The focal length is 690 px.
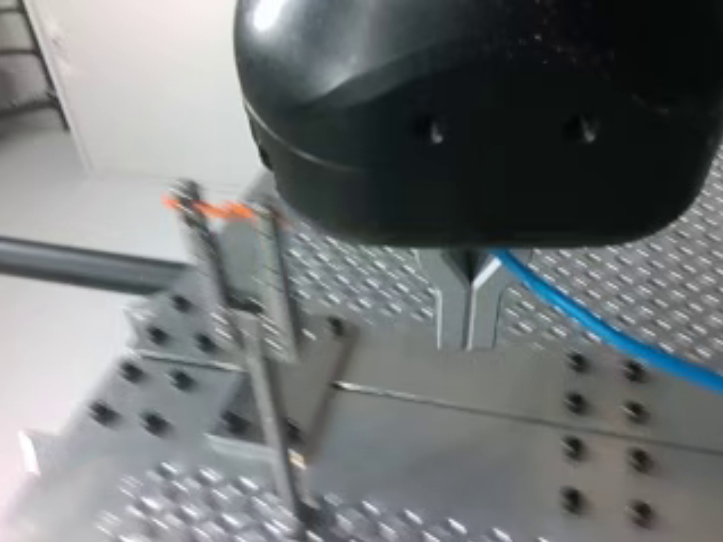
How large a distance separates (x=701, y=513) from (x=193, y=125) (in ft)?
5.524

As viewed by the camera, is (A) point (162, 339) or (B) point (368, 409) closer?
(B) point (368, 409)

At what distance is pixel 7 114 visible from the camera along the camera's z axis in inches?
84.71

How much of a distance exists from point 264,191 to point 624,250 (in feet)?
0.895

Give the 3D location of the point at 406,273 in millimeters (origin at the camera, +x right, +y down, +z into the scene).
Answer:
(30, 2, 456)

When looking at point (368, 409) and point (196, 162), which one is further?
point (196, 162)

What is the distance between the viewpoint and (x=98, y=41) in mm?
1736

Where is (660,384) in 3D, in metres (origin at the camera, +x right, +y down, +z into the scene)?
(0.163, 0.062, 0.365)

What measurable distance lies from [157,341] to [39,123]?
2045mm

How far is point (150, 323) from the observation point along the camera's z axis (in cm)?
42.8

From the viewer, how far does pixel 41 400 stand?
4.527 ft

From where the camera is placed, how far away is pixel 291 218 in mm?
514

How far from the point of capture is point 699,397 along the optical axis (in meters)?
0.356

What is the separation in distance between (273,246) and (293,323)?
0.033m

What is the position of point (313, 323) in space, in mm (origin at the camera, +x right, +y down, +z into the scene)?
(-28, 31, 415)

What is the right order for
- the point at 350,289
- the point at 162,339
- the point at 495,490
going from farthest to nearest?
1. the point at 350,289
2. the point at 162,339
3. the point at 495,490

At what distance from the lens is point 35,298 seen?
5.291ft

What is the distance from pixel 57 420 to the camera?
1336mm

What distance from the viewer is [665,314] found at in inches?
16.12

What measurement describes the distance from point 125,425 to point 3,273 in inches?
9.94

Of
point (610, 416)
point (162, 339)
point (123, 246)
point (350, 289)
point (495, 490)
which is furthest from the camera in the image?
point (123, 246)

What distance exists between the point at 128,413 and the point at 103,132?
5.539 ft

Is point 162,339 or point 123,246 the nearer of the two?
point 162,339
